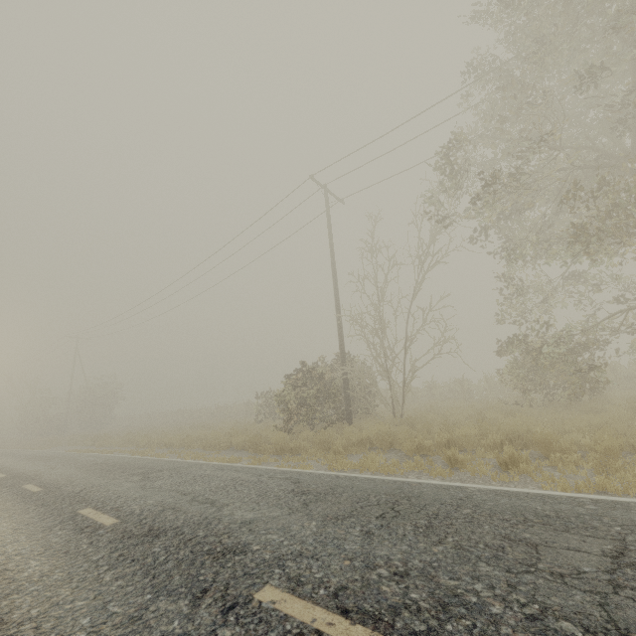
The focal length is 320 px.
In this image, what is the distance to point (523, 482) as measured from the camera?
530cm

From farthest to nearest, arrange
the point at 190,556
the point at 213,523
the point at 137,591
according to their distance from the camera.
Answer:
the point at 213,523
the point at 190,556
the point at 137,591

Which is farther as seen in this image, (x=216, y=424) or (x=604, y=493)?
(x=216, y=424)

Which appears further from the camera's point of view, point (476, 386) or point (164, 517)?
point (476, 386)

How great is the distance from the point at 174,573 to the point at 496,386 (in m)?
19.4

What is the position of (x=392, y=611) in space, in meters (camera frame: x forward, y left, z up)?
(2.29, -0.53, -2.11)

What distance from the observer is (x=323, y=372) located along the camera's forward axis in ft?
47.0

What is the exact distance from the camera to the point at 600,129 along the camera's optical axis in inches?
399

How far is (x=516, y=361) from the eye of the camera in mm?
12672

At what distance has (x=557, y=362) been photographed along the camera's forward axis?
1068 centimetres

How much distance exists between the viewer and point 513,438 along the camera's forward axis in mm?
7887

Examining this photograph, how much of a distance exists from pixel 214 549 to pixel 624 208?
10.4m

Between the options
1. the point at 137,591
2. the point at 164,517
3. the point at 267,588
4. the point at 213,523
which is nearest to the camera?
the point at 267,588

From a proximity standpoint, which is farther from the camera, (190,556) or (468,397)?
(468,397)

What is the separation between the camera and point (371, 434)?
10.1 meters

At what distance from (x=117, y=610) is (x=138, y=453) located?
13.3 m

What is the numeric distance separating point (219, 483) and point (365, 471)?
10.3 feet

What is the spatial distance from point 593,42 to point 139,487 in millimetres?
15565

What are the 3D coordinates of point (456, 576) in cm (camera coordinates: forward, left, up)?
(261, -114, -212)

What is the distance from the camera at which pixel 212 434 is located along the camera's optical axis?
1373cm

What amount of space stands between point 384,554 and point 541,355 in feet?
35.3

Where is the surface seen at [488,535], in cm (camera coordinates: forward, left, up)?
(325, -174, -222)
